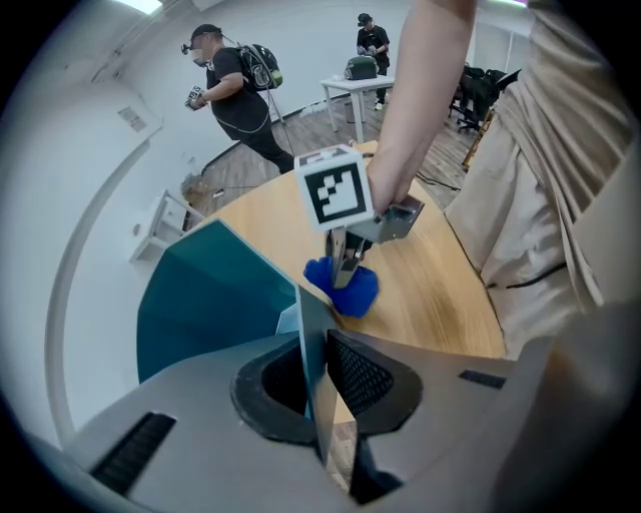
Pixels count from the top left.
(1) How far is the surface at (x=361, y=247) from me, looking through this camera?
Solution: 0.200 m
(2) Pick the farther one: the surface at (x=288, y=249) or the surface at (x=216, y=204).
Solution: the surface at (x=216, y=204)
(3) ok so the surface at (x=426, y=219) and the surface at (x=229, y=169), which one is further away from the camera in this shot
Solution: the surface at (x=229, y=169)
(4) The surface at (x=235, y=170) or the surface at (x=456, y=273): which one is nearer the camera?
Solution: the surface at (x=456, y=273)
